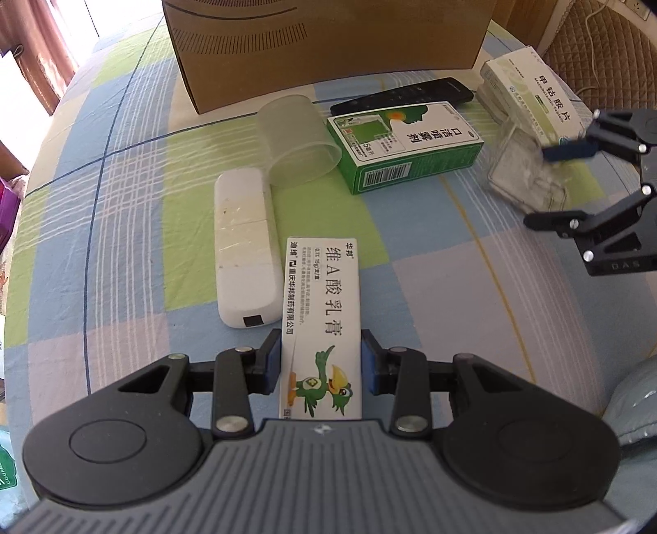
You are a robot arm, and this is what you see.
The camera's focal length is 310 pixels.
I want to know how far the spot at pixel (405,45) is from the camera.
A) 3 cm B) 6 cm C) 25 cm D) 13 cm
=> C)
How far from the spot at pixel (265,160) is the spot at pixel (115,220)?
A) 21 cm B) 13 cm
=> B)
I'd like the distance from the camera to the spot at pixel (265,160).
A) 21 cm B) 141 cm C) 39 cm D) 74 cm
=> A)
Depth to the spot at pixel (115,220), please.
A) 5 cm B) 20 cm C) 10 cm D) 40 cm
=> B)
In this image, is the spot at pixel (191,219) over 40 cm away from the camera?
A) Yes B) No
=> B)
